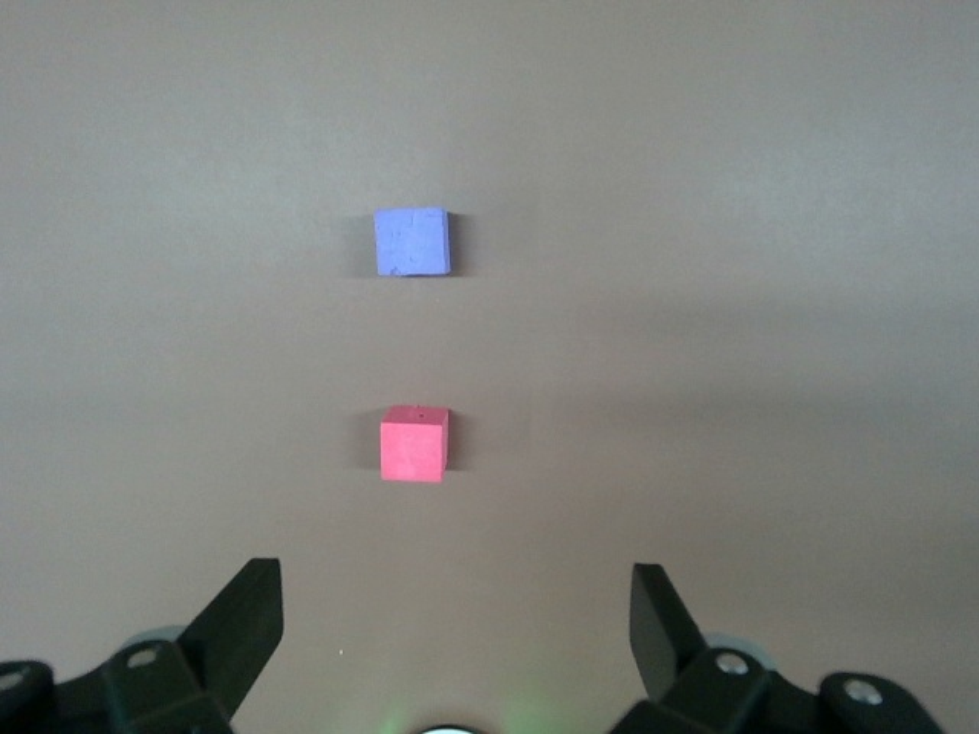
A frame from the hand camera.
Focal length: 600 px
[request] Left or right: where is the pinkish-red cube at (415, 445) relative to the jaws?
[reply] left
[request] does the gripper need to shift right to line up with the purple-blue cube at (412, 242)
Write 1 for yes and 0 for no.
[reply] 0
[request] Up or down, in the image from the gripper's camera, to point the fingers at the purple-blue cube at (412, 242)?
[reply] up
